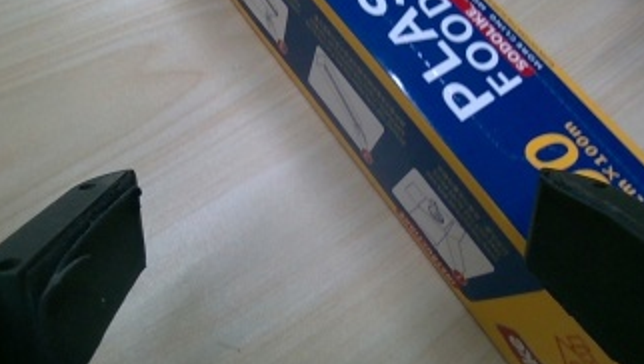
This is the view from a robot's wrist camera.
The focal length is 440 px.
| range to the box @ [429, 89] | 12.1 cm. |
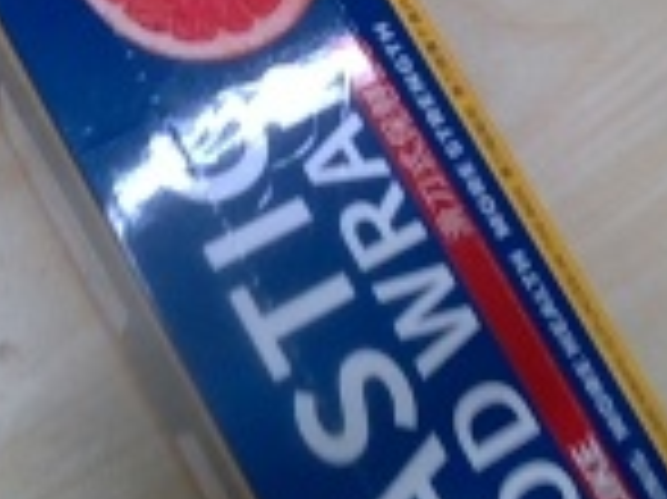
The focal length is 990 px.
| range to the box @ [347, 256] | 11.4 cm. |
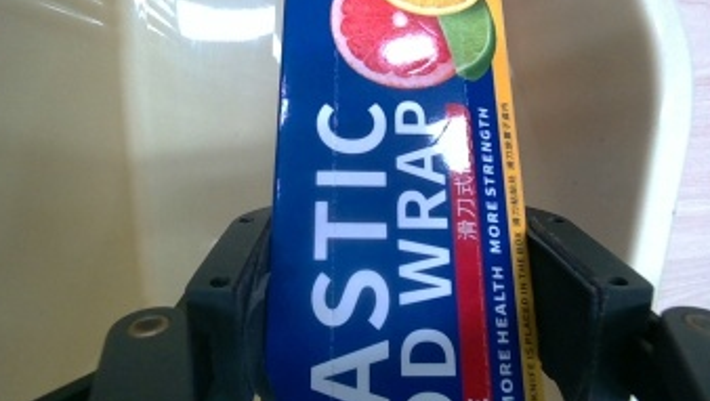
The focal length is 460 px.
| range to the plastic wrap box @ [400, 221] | 8.7 cm. |
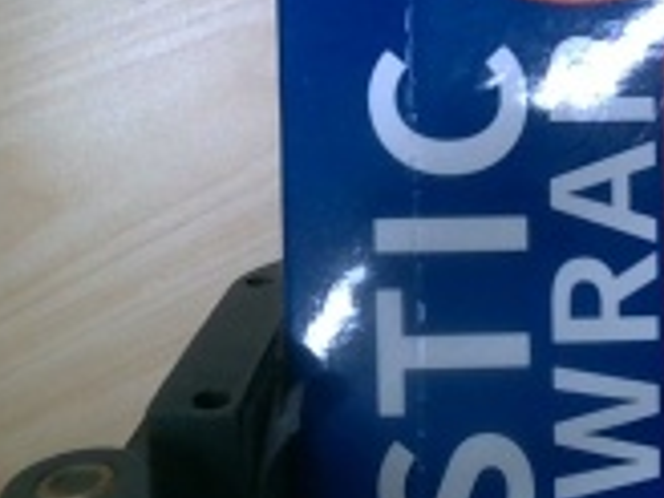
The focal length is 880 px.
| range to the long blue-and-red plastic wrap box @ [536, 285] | 8.1 cm. |
